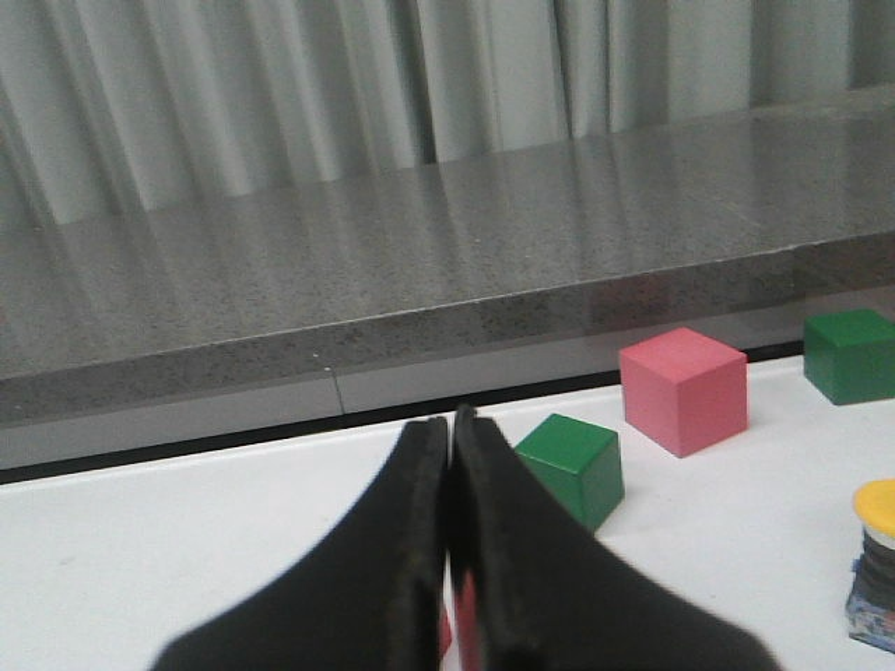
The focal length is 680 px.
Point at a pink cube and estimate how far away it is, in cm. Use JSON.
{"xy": [681, 376], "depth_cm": 45.7}
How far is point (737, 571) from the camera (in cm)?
37.8
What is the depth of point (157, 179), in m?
1.146
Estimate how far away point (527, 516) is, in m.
0.084
